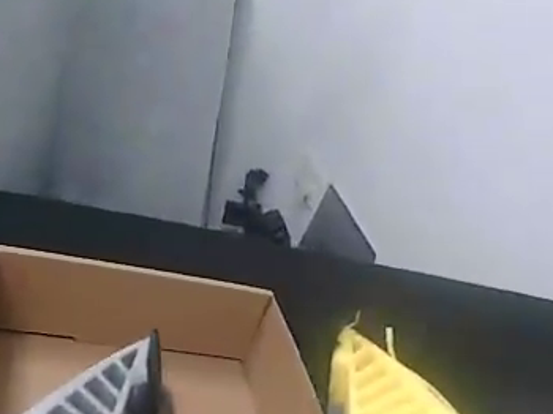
### How do pixel 15,301 and pixel 526,367 compare, which is closer to the camera?
pixel 15,301

### Where along the depth axis is pixel 321,270, counting from the camera? Give it in cm. Leave out the unit.
57.8

### Is the gap between the camera and pixel 421,413 smaller than 16 centimetres? Reply YES or NO.
YES

